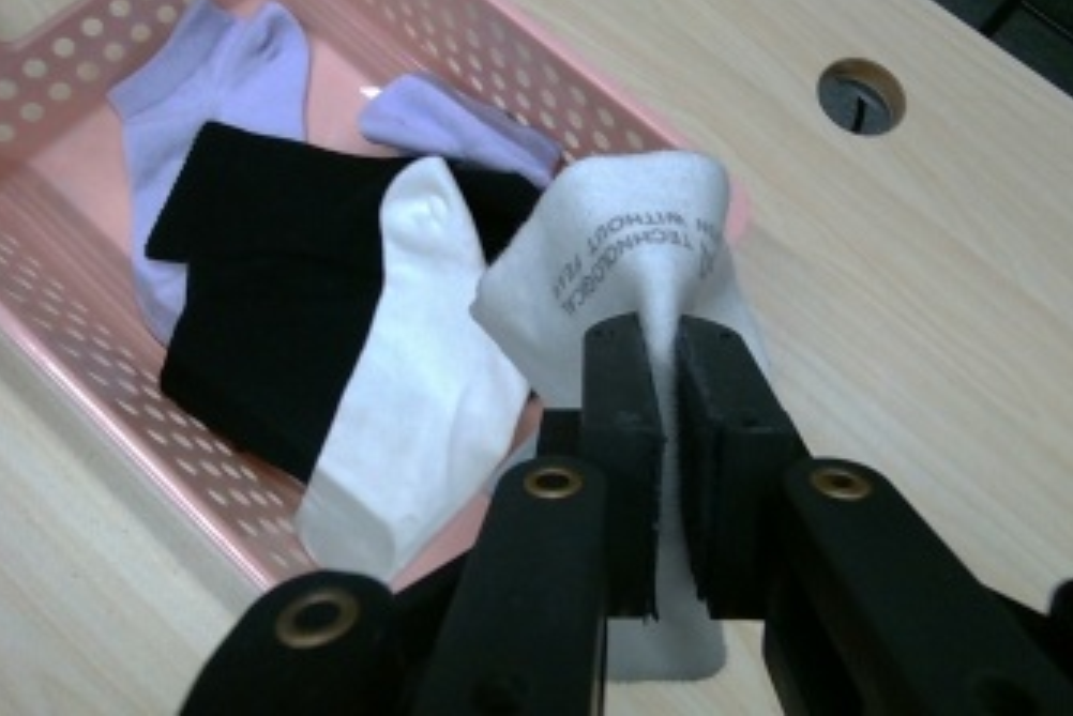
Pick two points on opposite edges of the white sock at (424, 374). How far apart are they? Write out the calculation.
Actual size: about 7.1 cm
Opposite edges: (360, 356), (521, 401)
Size in the image = sqrt((521 - 360)^2 + (401 - 356)^2) = 167 px
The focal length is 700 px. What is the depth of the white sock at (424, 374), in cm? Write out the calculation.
Depth = focal length * actual size / size in the image = 700 * 7.1 / 167 = 29.8 cm
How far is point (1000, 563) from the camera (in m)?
0.31
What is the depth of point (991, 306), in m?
0.35
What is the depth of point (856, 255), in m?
0.35
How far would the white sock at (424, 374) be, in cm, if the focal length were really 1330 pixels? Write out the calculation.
Depth = focal length * actual size / size in the image = 1330 * 7.1 / 167 = 56.5 cm
